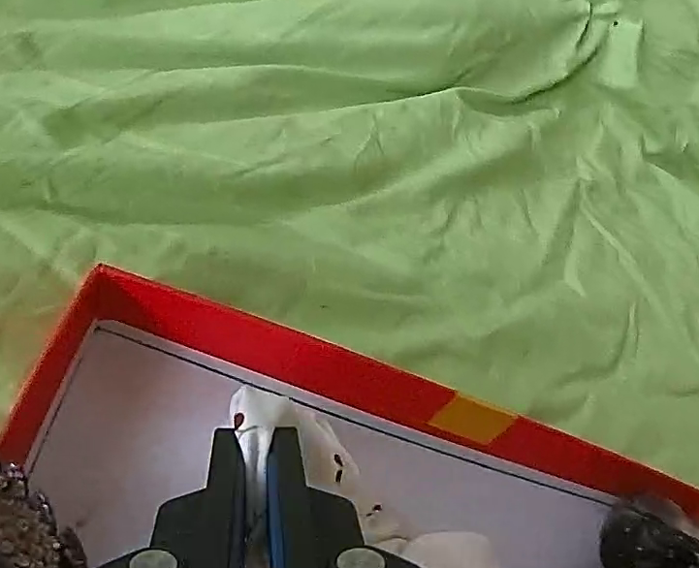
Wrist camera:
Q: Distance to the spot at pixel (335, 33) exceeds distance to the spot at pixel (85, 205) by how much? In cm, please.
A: Estimated 11.6 centimeters.
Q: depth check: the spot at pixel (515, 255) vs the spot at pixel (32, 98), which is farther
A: I'd go with the spot at pixel (515, 255).
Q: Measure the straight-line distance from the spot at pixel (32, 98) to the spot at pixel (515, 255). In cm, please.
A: Best guess: 23.0 centimeters.
